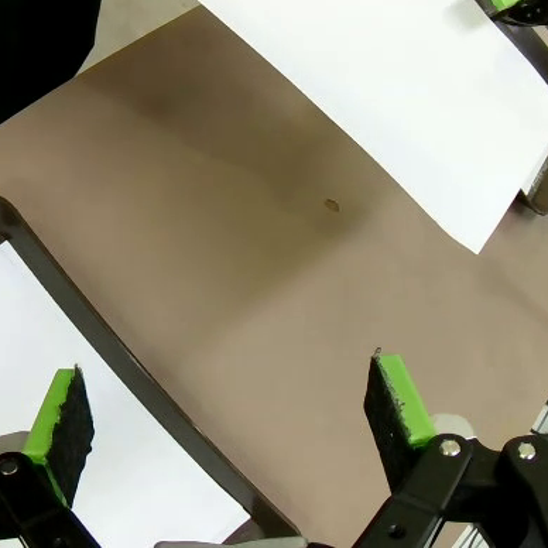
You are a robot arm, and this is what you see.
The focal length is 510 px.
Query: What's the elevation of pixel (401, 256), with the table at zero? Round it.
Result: 0 cm
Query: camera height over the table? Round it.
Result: 40 cm
